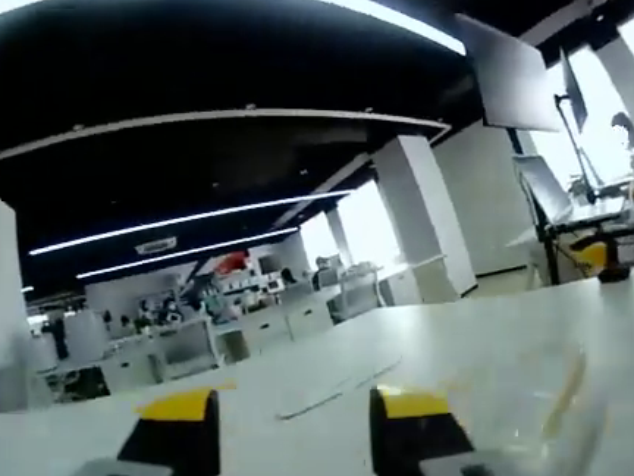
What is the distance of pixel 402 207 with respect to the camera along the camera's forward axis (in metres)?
4.69

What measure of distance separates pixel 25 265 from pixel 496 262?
7763mm

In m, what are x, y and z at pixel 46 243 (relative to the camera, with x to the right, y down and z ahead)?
(-4.044, 0.041, 3.327)

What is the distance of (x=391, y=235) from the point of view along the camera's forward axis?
5.52 meters

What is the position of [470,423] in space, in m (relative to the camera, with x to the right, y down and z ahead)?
(0.195, 0.224, 0.296)

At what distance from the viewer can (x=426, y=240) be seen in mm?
4376

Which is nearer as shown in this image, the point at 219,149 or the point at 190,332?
the point at 190,332

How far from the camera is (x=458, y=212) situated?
4.76m

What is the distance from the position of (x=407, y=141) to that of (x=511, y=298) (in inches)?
167.25

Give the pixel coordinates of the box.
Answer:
(554, 409)

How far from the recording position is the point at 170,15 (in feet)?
5.18

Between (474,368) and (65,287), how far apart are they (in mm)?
6048

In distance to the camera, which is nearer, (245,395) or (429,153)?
(245,395)

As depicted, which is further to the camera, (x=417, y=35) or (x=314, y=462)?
(x=417, y=35)

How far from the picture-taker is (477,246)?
4.53 meters

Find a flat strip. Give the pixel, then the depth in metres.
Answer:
(326,398), 0.523 metres

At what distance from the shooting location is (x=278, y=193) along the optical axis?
537.5 centimetres

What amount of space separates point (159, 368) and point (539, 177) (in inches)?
96.41

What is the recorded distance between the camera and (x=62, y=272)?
163.32 inches
